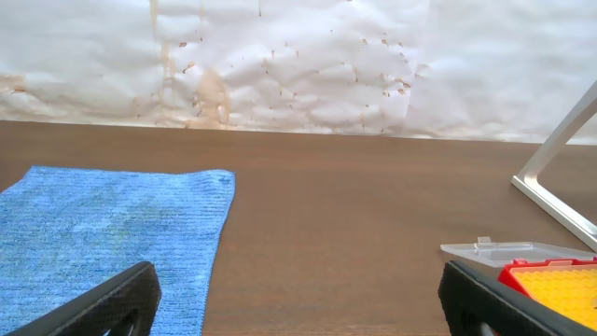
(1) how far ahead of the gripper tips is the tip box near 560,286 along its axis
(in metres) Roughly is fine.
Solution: 0.12 metres forward.
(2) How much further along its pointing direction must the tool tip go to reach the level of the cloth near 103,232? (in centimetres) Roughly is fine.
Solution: About 19 centimetres, forward only.
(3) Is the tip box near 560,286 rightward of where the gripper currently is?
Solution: Yes
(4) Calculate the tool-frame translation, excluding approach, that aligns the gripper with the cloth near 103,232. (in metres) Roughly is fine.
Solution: Move 0.23 metres left and 0.14 metres down.
